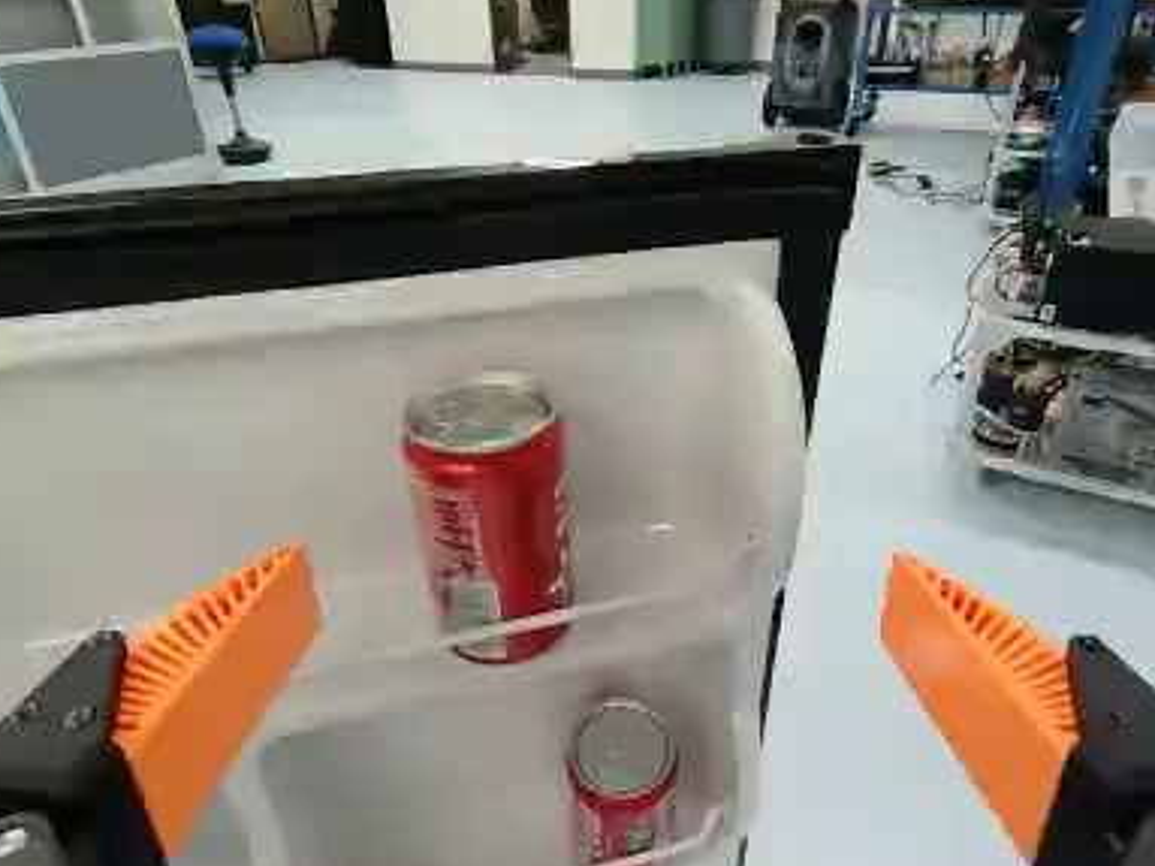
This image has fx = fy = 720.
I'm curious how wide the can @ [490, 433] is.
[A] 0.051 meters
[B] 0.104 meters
[A] 0.051 meters
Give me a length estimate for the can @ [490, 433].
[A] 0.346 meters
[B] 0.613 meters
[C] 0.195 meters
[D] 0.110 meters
[D] 0.110 meters
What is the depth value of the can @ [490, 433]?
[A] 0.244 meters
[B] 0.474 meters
[A] 0.244 meters
